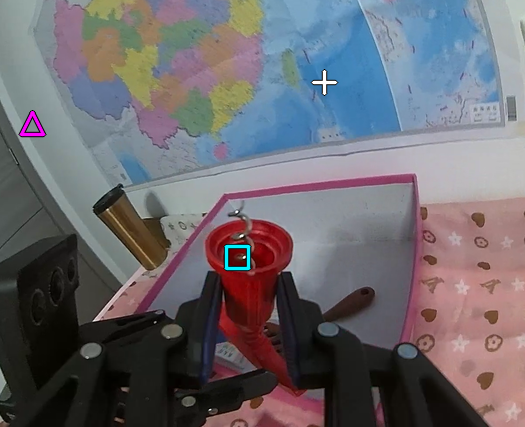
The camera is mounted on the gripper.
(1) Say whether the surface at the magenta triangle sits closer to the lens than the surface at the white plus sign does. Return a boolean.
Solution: False
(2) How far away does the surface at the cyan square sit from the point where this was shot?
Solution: About 117 mm
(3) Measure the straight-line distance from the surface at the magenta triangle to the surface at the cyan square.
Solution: About 1313 mm
